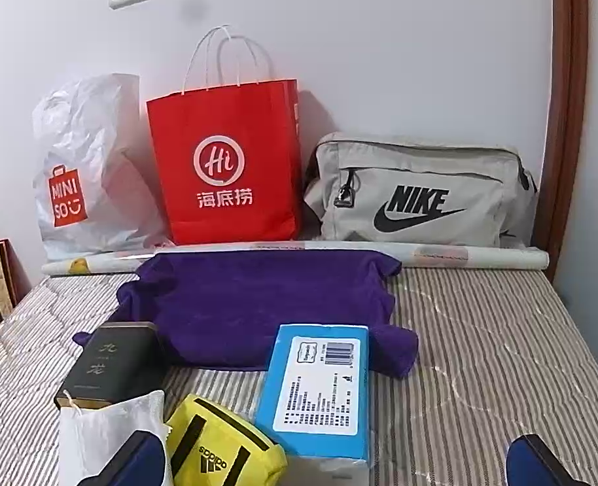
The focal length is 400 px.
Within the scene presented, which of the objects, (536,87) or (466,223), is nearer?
(466,223)

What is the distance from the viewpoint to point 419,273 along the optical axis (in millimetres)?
590

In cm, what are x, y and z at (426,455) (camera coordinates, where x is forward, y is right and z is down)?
(30.4, 11.1, 18.3)

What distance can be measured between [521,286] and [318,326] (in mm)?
352

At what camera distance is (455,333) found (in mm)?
454

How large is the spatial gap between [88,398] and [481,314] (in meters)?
0.472

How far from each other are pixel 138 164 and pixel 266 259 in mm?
313

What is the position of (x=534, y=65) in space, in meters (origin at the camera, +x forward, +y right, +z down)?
(0.621, 0.427, -0.363)

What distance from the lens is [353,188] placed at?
0.627 metres

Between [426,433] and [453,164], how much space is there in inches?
16.74

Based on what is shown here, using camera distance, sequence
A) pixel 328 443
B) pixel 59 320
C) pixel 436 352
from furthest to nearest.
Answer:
pixel 59 320 → pixel 436 352 → pixel 328 443

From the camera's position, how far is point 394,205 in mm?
604

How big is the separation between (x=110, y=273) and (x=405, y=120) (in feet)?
1.929

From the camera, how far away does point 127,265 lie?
643 millimetres

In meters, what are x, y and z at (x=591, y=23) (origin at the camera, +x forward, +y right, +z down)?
(0.510, 0.501, -0.437)

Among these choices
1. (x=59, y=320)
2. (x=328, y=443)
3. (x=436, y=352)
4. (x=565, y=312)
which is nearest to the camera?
(x=328, y=443)

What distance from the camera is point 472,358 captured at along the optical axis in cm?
41.4

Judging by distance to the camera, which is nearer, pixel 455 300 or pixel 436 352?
pixel 436 352

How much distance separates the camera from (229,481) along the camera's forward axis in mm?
241

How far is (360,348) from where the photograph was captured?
35.8 cm

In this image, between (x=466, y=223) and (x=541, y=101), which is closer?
(x=466, y=223)

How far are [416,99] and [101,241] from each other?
60.8 centimetres

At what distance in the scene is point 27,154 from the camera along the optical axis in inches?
30.55
